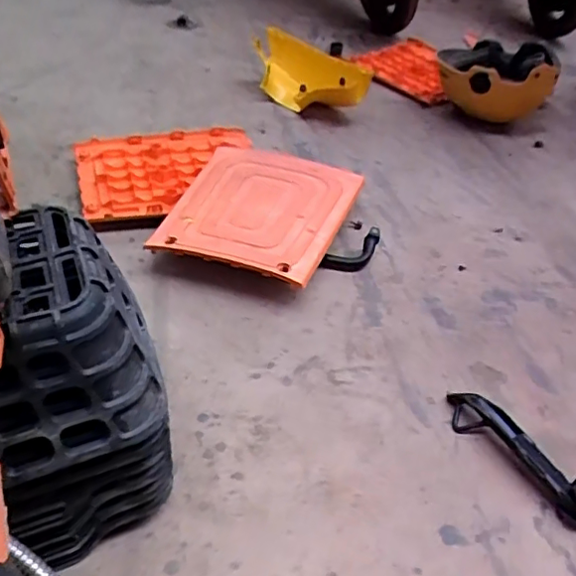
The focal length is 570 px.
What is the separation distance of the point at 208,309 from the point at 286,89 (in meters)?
0.74

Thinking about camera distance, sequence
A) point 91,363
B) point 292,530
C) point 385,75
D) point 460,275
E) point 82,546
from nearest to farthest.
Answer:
point 91,363 → point 82,546 → point 292,530 → point 460,275 → point 385,75

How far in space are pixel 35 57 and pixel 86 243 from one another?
102.7cm

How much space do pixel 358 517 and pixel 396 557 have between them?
0.05 metres

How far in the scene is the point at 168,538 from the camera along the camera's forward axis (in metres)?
0.54

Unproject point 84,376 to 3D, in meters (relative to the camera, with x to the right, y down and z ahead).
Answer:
(-0.156, 0.068, 0.438)

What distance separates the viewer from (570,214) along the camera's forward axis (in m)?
1.12

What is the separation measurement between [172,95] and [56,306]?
987mm

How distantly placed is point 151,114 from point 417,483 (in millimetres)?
940

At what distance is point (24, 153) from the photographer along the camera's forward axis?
3.162ft

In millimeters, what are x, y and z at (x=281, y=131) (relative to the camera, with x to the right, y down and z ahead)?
(-13, -315, 1145)

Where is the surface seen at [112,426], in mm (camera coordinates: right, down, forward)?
(-140, 111, 455)

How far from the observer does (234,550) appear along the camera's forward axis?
0.54 metres

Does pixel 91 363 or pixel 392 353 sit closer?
pixel 91 363

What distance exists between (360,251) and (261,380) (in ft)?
1.03

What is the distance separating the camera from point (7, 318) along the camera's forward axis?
0.42m

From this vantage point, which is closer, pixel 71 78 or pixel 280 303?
pixel 280 303

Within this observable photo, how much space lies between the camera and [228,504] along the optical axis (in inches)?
22.42

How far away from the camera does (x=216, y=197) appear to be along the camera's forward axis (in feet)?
2.95

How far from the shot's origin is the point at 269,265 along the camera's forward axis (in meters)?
0.77

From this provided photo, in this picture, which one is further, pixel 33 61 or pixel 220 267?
pixel 33 61

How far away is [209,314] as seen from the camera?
77.7cm

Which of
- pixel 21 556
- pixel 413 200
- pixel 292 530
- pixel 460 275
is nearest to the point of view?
pixel 21 556
